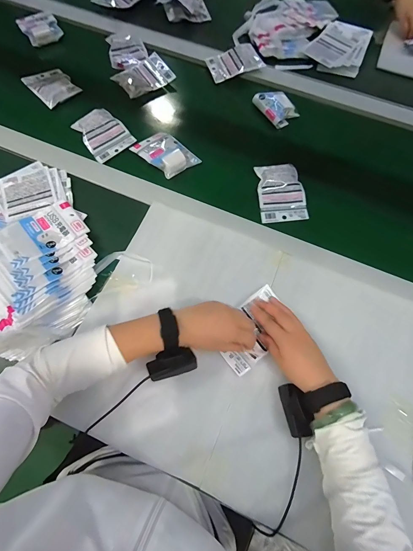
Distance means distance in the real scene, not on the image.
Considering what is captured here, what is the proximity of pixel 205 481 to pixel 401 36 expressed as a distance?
1.125m

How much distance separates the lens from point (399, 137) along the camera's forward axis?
671 mm

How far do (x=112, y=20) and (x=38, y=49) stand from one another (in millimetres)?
229

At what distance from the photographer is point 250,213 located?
0.584m

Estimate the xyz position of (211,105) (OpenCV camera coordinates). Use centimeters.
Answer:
(1.3, -43.9, 73.1)

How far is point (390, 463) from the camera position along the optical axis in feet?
1.337

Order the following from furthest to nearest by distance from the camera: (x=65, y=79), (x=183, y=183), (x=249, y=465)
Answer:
(x=65, y=79) > (x=183, y=183) > (x=249, y=465)

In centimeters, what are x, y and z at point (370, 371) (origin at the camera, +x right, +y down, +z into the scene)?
(26.0, 15.3, 44.8)

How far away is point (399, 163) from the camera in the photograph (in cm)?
68.6

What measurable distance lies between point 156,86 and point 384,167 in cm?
60.4

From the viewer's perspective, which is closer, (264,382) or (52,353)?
(52,353)

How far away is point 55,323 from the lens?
0.466 meters

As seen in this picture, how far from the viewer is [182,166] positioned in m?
0.603

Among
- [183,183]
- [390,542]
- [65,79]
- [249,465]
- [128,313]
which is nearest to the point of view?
[390,542]

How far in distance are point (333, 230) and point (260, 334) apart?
0.471 m

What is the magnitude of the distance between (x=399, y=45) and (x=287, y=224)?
1.773ft

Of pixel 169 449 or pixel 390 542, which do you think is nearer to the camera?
pixel 390 542

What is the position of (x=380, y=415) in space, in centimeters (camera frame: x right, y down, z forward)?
(26.3, 21.2, 42.8)

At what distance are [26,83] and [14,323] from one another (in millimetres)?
606

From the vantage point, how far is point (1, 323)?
0.434 m

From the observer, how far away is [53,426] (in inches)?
33.25

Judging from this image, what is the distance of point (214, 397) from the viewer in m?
0.439

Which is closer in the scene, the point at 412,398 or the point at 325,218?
the point at 412,398
